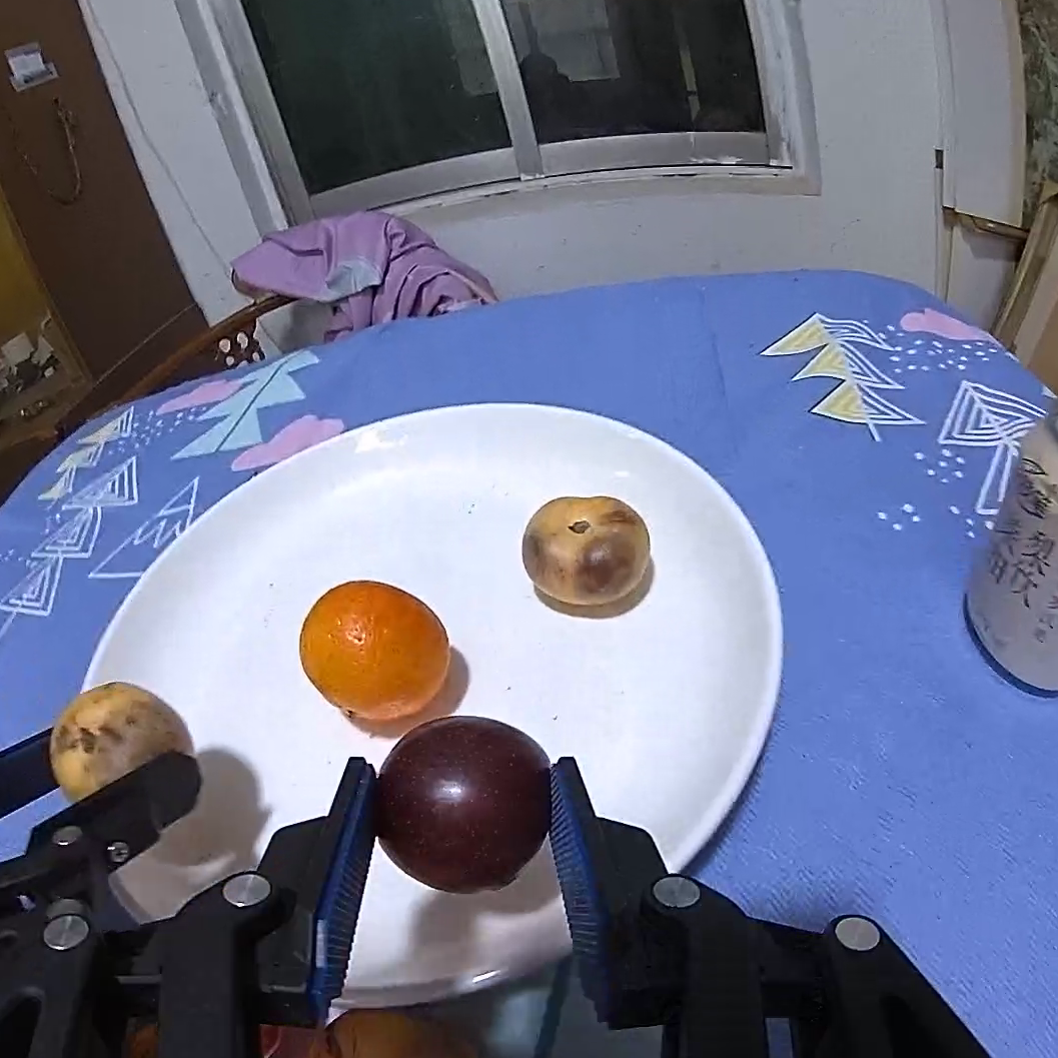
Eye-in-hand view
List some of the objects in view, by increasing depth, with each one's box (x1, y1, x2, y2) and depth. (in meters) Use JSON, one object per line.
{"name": "orange tangerine", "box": [299, 581, 450, 722], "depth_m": 0.179}
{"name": "white plate", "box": [86, 404, 782, 1006], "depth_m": 0.185}
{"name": "purple cloth", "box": [233, 211, 496, 341], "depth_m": 0.866}
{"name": "wooden chair", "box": [58, 295, 294, 437], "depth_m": 1.009}

